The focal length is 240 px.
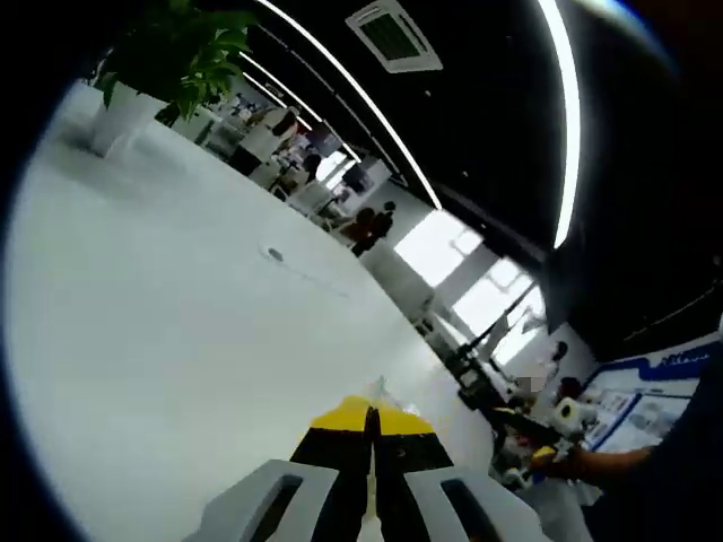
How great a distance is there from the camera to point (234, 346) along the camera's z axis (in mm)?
213

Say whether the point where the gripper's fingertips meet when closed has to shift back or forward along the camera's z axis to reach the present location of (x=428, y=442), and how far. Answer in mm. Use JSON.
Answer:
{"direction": "back", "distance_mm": 55}

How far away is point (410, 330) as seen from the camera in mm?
905

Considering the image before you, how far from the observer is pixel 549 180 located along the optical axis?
200.6 centimetres

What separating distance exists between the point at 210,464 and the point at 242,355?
0.414 feet

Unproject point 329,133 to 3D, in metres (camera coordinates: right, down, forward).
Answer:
(-0.595, -2.129, 2.636)

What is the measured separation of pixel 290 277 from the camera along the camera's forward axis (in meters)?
0.452

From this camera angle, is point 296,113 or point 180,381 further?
point 296,113

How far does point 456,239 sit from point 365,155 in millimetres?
3296

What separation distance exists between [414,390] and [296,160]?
3.074 meters

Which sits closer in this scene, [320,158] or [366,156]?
[320,158]

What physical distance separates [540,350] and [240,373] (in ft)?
14.973

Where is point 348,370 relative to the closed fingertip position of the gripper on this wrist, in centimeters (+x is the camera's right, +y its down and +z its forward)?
(-3.7, 7.0, 23.2)

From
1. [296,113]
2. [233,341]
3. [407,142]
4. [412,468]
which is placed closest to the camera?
[412,468]

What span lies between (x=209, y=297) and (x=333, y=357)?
0.665ft

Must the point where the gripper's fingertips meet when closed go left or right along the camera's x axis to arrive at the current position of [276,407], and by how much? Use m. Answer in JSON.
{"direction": "left", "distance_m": 0.092}

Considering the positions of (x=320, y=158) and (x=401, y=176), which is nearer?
(x=320, y=158)

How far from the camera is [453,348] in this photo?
2.038 meters

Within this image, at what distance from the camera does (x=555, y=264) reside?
0.734 meters

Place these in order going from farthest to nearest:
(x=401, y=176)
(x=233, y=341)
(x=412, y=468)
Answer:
(x=401, y=176), (x=233, y=341), (x=412, y=468)

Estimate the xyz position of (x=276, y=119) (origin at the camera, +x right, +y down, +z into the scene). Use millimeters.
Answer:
(-967, -1723, 1750)

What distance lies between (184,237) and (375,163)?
6.062 m

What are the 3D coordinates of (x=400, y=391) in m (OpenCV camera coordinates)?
(0.051, 0.189, 0.431)

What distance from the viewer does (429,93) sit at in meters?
1.884

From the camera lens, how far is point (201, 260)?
25.8 centimetres

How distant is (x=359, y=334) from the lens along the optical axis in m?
0.504

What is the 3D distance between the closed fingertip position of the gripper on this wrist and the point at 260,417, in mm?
125
